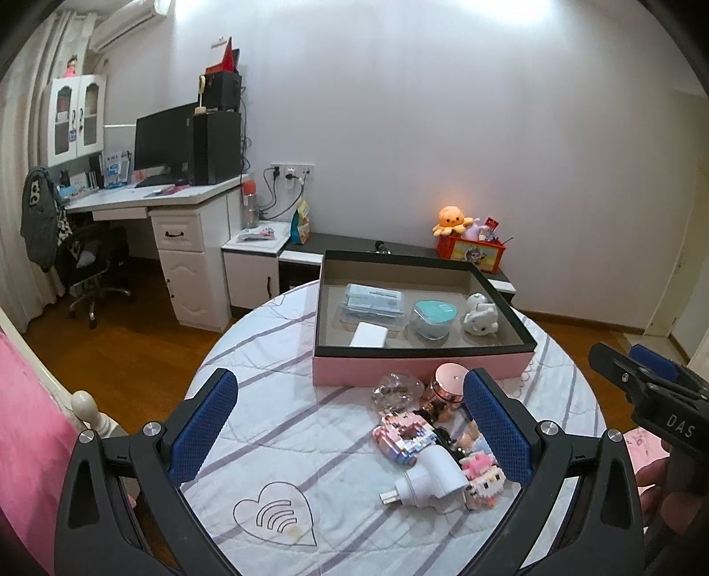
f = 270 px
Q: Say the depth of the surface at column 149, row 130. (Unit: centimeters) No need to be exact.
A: roughly 110 cm
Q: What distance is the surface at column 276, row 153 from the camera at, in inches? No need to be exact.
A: roughly 52 in
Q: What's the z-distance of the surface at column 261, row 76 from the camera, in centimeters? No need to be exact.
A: roughly 108 cm
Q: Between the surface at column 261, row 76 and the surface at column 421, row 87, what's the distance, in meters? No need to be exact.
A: roughly 0.85 m
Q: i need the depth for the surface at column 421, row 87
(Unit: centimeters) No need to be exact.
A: roughly 106 cm
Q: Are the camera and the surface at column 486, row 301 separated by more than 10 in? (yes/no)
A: yes
